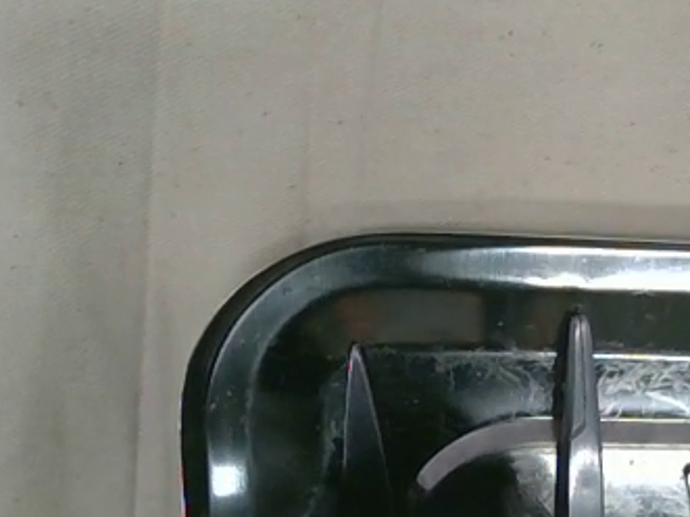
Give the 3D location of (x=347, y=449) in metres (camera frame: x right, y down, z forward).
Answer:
(0.000, 0.034, 0.144)

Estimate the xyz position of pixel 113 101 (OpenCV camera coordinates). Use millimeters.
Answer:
(-37, -25, 141)

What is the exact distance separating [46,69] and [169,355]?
49 mm

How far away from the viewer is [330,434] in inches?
5.73

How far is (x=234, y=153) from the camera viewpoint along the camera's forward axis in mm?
141

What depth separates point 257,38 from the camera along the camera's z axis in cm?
13.8

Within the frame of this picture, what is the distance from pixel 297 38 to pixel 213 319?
47 mm

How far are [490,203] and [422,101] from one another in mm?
20

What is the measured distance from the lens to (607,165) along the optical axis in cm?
13.6

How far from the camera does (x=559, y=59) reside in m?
0.134

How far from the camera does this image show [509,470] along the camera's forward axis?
0.144 metres

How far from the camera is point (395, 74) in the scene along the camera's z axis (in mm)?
137

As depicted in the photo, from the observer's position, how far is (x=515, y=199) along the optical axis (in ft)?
0.451

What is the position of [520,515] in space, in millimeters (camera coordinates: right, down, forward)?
(26, 39, 118)

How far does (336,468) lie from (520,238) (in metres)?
0.053

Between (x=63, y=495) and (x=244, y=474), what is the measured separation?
34 mm

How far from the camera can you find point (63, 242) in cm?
14.5

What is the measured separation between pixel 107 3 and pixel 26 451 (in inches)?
3.05
